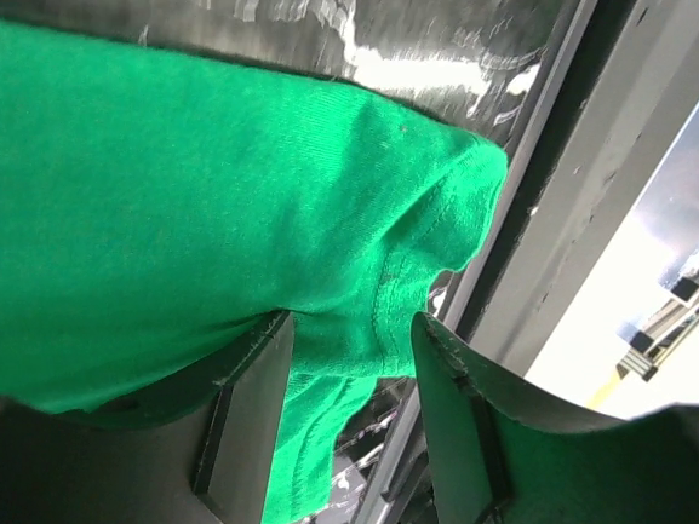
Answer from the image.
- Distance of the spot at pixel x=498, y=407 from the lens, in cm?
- 7.4 cm
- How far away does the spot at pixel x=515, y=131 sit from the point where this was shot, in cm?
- 17.4 cm
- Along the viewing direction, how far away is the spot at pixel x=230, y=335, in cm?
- 12.8 cm
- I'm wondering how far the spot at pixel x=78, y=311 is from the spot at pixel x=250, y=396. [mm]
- 41 mm
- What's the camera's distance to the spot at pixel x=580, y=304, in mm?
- 376 mm
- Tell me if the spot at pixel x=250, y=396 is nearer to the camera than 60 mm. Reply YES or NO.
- NO
